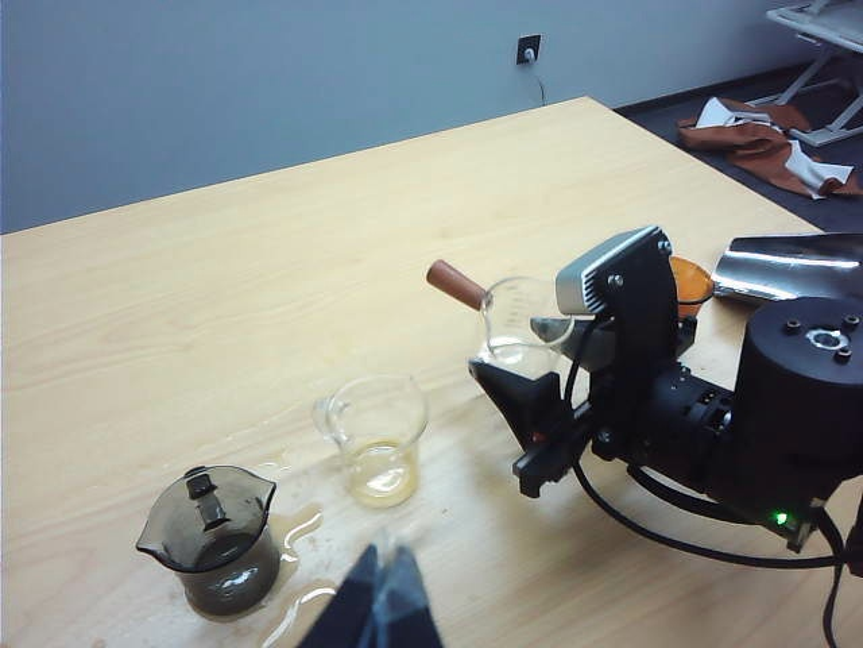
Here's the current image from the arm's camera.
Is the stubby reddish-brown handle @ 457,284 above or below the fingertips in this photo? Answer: above
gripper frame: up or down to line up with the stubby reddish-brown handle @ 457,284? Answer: down
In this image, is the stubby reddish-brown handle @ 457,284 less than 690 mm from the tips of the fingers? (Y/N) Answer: Y
